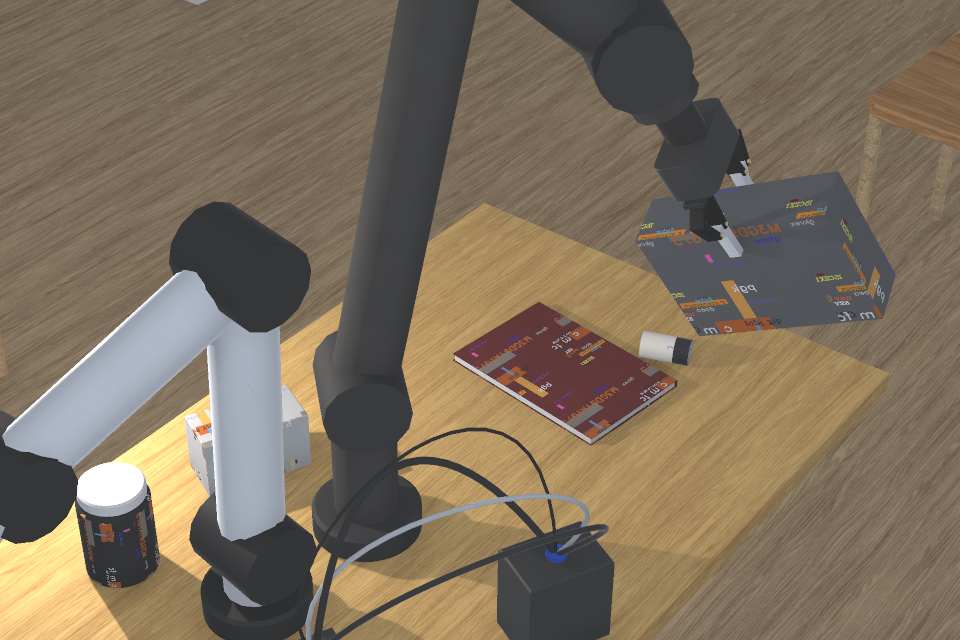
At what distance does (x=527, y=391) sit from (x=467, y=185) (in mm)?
1999

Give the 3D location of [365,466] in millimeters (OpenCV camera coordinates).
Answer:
(-120, 153, 1819)

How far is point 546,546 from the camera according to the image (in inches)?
67.85

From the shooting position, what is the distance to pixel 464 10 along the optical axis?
1.535 metres

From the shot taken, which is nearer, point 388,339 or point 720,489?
point 388,339

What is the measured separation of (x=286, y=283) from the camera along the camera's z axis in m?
1.555

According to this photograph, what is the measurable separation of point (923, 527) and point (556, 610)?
1581mm

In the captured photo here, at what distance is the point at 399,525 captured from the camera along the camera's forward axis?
73.50 inches

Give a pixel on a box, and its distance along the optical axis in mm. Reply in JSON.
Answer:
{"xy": [780, 260], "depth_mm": 1744}

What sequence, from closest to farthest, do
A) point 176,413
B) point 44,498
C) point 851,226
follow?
point 44,498 → point 851,226 → point 176,413

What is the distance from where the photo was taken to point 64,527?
6.271 feet

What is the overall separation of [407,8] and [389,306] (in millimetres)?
311

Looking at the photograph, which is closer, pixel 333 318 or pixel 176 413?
pixel 333 318

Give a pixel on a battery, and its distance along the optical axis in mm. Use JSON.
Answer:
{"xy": [665, 348], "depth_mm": 2137}

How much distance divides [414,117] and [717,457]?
0.643m

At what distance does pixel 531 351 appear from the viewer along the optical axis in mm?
2155

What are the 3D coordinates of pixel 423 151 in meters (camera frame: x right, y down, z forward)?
(-0.052, -0.155, 1.607)

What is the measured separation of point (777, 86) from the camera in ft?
14.573

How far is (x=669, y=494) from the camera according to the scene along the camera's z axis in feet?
6.437
